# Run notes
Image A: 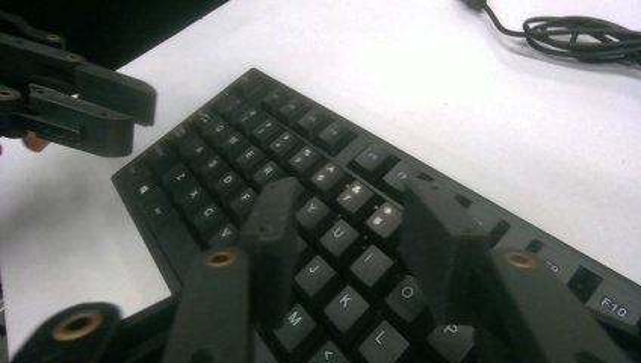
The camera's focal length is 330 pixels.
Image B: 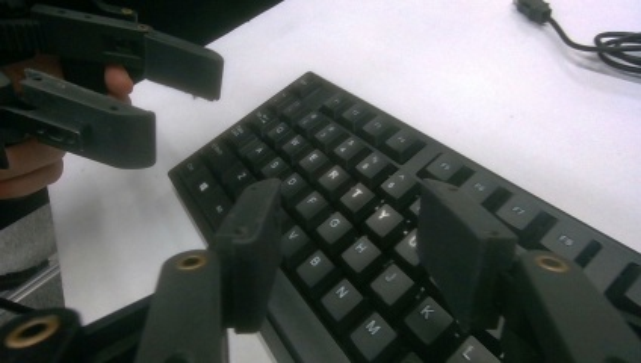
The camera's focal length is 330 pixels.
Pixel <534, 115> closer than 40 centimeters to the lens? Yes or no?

Yes.

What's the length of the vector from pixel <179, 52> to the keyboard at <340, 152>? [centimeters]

My estimate is 9.7 centimeters.

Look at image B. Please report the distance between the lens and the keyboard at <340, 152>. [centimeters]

18.4 centimeters from the camera.

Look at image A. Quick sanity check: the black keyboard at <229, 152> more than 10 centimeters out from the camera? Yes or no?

Yes.

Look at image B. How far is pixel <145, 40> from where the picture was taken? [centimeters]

The camera is 16.1 centimeters from pixel <145, 40>.

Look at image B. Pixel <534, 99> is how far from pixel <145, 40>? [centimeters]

My estimate is 22.5 centimeters.

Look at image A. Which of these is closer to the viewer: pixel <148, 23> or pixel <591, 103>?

Pixel <591, 103> is in front.

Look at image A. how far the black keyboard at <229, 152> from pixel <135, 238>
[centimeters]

They're about 8.0 centimeters apart.

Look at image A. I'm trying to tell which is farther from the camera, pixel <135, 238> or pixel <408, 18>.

The more distant is pixel <408, 18>.

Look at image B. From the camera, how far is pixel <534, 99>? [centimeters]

Close to 20.4 centimeters.

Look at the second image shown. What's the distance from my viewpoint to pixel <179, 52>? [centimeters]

Pixel <179, 52> sits about 16.4 centimeters away.

